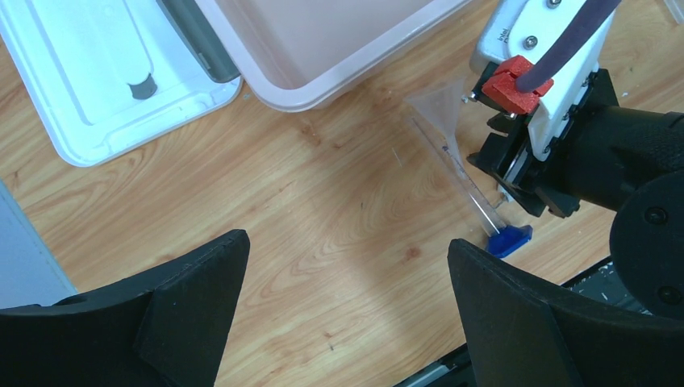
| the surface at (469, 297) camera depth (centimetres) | 12 |
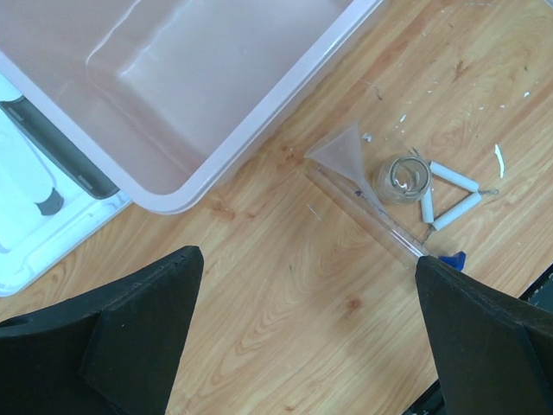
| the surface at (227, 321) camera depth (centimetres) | 40 |
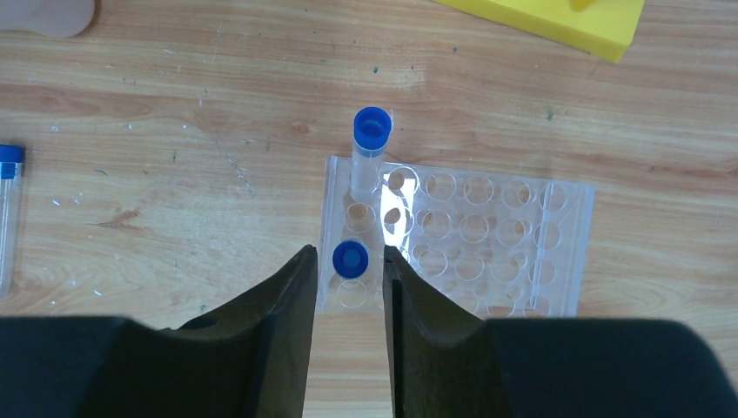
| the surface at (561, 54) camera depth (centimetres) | 21 |
